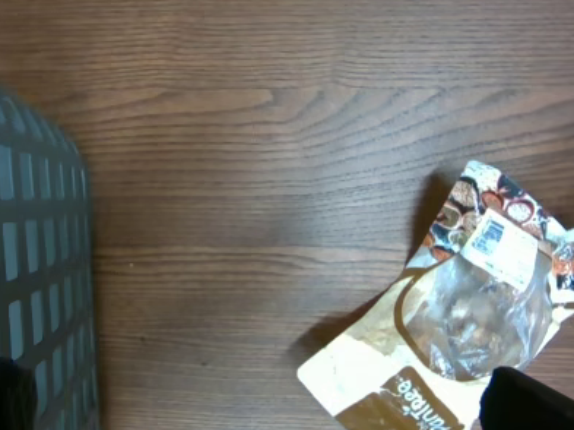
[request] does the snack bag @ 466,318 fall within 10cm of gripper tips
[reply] No.
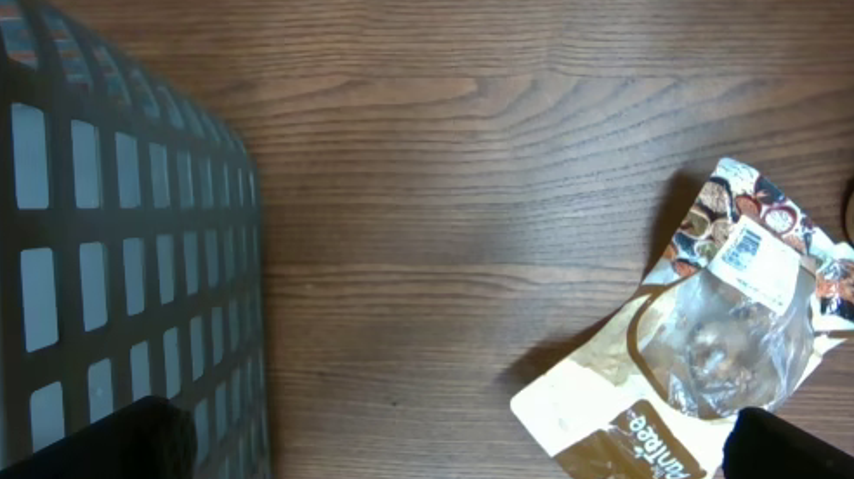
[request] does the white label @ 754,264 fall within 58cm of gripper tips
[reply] Yes.
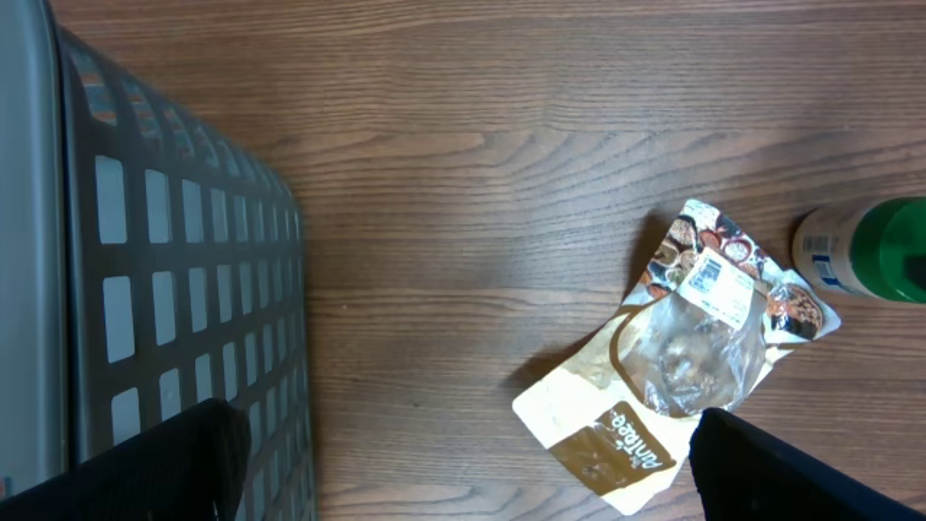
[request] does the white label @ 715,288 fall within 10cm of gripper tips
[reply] No.
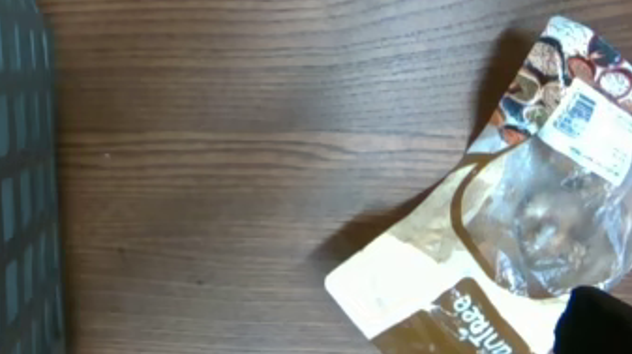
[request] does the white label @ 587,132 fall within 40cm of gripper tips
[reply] Yes.
